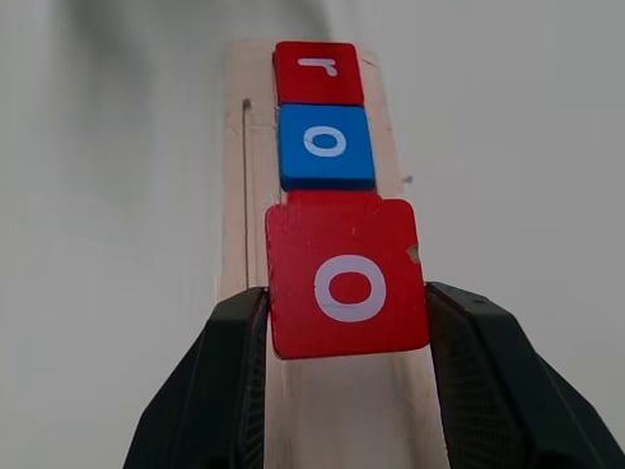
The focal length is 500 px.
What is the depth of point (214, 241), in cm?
16.5
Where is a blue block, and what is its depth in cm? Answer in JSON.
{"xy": [325, 149], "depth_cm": 17.1}
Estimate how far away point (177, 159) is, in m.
0.177
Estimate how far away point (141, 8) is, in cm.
20.7
